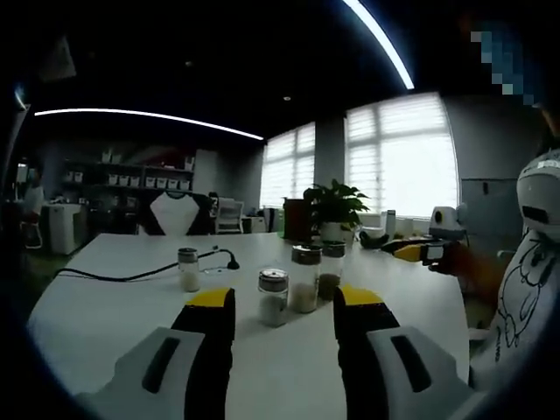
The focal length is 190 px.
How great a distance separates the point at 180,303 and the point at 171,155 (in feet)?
17.111

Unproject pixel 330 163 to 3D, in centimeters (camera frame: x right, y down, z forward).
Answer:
(76.2, -76.1, 302.2)

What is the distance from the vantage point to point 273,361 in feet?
0.551

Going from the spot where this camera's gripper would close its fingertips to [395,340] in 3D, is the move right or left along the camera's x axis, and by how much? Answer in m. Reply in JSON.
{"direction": "right", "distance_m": 0.043}

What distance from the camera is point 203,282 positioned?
1.274ft

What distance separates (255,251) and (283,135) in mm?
3832

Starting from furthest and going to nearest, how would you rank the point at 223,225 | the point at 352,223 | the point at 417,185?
the point at 223,225 → the point at 417,185 → the point at 352,223

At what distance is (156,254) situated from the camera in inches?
20.45

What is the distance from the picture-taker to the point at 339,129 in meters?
2.900

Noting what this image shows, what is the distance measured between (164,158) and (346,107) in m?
4.586

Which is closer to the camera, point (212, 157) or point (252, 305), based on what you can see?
point (252, 305)

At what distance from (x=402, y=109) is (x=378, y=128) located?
1.702 ft

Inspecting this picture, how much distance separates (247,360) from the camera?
6.44 inches

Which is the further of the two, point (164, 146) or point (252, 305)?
point (164, 146)

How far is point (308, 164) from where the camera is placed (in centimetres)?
348.7

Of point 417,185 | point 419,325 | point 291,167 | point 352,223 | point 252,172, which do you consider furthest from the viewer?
point 252,172

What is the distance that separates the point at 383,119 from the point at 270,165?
2.821 m

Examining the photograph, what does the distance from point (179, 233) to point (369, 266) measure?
3.253ft

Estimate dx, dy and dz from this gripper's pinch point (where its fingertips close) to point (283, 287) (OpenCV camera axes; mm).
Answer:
(-1, 67, 129)

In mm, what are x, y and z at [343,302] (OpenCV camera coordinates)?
(31, 50, 85)

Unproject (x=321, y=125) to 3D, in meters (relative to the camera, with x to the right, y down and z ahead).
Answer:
(0.677, -1.550, 3.191)

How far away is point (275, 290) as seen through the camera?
9.80 inches

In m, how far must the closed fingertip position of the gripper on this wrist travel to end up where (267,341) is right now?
0.164

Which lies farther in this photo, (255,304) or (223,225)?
(223,225)

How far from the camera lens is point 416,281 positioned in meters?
0.406

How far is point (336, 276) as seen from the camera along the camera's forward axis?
35.3cm

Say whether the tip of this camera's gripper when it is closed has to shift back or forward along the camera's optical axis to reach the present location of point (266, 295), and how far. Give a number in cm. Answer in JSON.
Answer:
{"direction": "forward", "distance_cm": 12.6}
